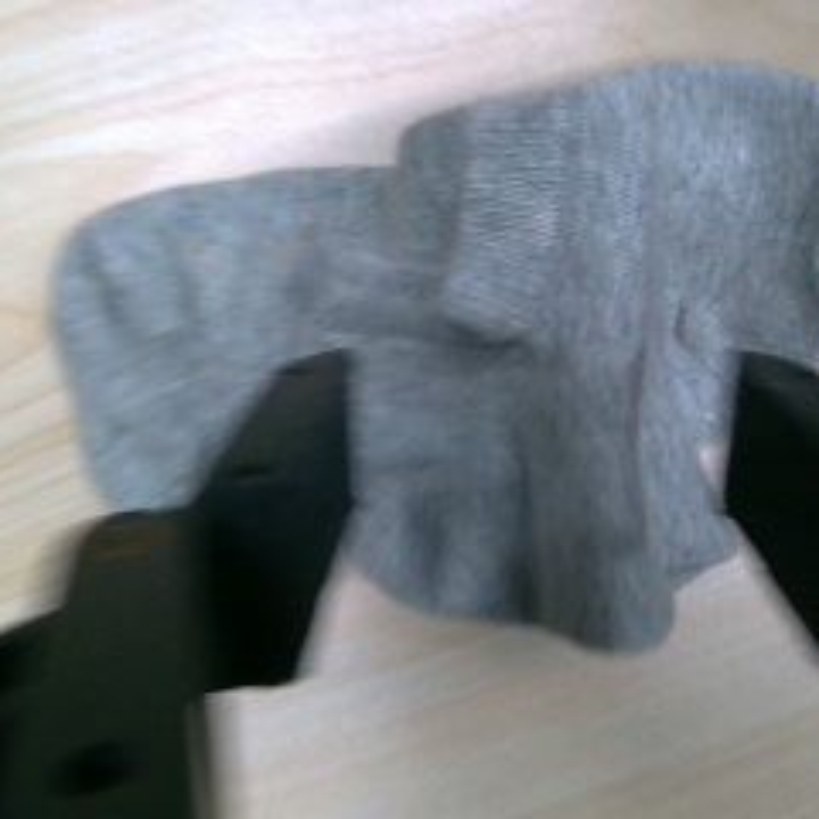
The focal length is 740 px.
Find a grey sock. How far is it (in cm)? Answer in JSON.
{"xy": [605, 233], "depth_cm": 12.9}
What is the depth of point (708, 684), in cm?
16.1
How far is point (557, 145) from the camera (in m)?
0.123
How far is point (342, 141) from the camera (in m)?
0.143
